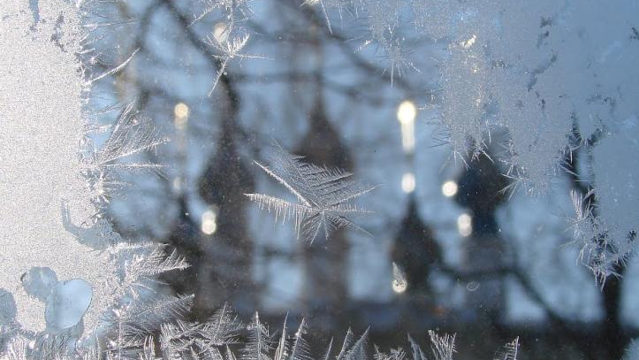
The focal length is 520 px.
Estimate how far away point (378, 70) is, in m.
0.103
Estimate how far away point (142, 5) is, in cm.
10.3
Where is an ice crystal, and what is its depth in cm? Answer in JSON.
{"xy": [311, 195], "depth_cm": 10.1}
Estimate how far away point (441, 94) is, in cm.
10.1
